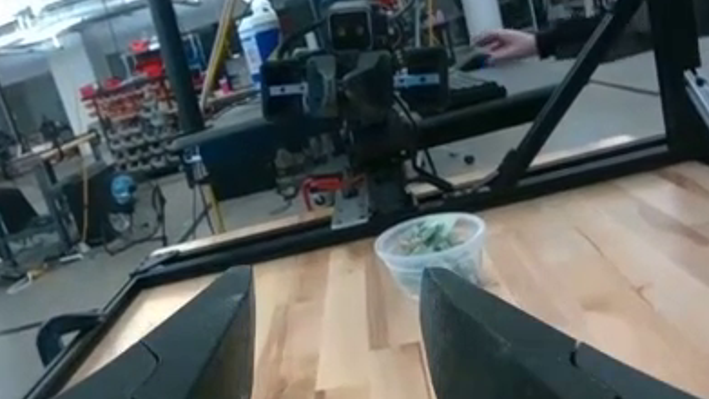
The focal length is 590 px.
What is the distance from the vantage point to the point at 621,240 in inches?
20.88

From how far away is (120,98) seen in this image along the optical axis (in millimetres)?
3663

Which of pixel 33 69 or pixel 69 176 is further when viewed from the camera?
pixel 33 69

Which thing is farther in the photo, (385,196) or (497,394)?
(385,196)

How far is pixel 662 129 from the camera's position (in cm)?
72.9

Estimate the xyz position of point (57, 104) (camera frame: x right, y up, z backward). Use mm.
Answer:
(-2268, 727, -4232)

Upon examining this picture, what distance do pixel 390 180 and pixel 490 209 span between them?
4.55 inches

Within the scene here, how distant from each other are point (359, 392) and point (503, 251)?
24.0cm

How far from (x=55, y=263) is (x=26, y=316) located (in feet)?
2.408

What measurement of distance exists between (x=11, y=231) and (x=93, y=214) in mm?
567

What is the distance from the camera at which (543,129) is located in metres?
0.656

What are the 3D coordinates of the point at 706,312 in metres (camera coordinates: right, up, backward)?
(0.227, -0.074, -0.410)

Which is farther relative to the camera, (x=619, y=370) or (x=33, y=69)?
(x=33, y=69)

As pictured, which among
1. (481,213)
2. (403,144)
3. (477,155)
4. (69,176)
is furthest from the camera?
(69,176)

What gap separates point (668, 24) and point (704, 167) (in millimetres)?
157

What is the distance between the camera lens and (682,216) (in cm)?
54.1

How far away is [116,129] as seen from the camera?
363.5 cm

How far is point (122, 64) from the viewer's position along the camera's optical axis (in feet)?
14.265

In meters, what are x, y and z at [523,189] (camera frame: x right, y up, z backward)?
(0.182, 0.011, -0.667)

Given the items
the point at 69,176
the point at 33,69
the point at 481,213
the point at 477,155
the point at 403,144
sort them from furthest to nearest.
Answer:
the point at 33,69 → the point at 69,176 → the point at 477,155 → the point at 403,144 → the point at 481,213

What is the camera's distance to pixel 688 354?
0.375 metres

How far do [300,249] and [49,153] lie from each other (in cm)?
362.5

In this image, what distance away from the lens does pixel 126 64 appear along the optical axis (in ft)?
14.289
